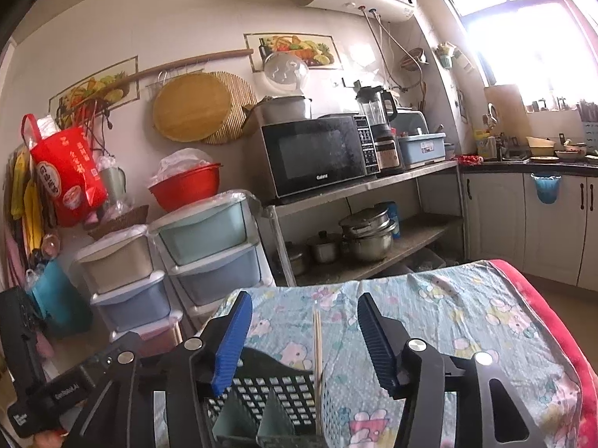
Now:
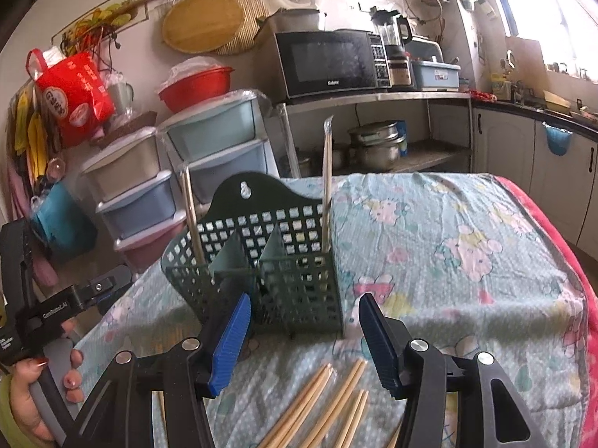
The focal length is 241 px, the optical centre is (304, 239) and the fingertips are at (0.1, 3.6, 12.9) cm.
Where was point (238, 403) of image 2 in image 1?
out of view
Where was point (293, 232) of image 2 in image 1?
[287, 394]
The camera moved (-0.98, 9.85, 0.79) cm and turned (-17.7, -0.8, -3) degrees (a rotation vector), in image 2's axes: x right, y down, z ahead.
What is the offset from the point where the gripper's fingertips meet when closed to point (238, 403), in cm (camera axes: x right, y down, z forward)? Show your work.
Same point in image 1: out of view, so can't triangulate
Estimated depth ≈ 18.2 cm
Right of the camera ≈ -6.3 cm
Down from the camera ≈ 15.6 cm
Offset = (right, down, depth) - fingertips = (-6.3, 15.6, 18.2) - (0.1, 3.6, 12.9) = (-6.4, 12.0, 5.3) cm
Is that point where the fingertips would close? no
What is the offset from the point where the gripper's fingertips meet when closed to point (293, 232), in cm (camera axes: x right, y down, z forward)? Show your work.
Same point in image 1: (287, 394)
Lens distortion: too large to triangulate
Estimated depth ≈ 25.4 cm
Right of the camera = (x - centre x) × depth / focal length = (293 - 304) × 25.4 / 241 = -1.2 cm
Down from the camera = (y - centre y) × depth / focal length = (232 - 239) × 25.4 / 241 = -0.7 cm
Offset = (right, down, depth) - fingertips = (-1.2, -0.7, 25.4) - (0.1, 3.6, 12.9) = (-1.3, -4.3, 12.5) cm
Is that point where the fingertips would close? no
